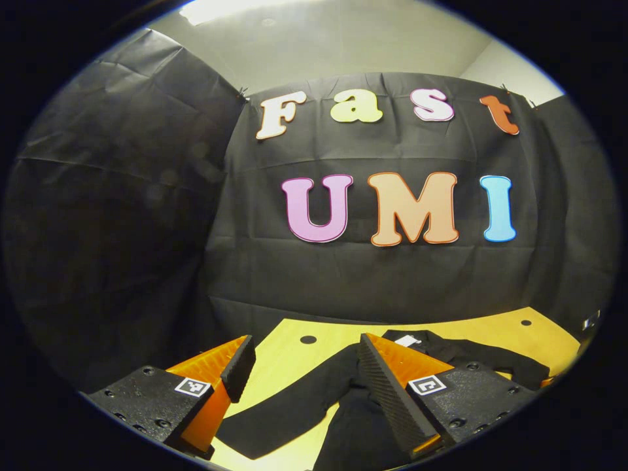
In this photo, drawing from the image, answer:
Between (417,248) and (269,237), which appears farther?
(269,237)

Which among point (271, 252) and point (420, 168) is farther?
point (271, 252)

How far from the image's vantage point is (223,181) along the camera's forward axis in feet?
2.984

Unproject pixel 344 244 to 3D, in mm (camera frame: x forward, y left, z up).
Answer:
(752, -112, -39)

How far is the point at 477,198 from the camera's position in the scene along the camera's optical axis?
1.983 feet

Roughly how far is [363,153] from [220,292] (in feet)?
3.058

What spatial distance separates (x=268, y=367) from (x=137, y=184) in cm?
69.5

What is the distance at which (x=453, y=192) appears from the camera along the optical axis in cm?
63.2

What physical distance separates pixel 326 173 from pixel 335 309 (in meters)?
0.607

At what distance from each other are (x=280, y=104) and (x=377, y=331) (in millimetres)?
1232

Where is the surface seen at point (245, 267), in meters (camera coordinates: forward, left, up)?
(0.868, 0.301, -0.159)

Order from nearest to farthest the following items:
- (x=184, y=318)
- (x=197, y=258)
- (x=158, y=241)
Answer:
1. (x=158, y=241)
2. (x=184, y=318)
3. (x=197, y=258)

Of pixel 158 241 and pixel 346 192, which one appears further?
pixel 346 192

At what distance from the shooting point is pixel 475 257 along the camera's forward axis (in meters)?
0.612

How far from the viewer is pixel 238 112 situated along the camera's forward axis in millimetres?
930

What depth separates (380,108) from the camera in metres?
0.718

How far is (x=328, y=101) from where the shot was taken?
0.791m

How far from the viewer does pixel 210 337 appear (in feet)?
2.524

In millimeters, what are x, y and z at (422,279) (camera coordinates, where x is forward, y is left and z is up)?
(672, -398, -182)

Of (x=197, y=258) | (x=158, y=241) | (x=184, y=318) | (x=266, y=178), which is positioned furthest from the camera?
(x=266, y=178)

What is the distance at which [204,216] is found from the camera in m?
0.800

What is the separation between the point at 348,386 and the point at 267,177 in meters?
0.889

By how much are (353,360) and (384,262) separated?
1.332ft
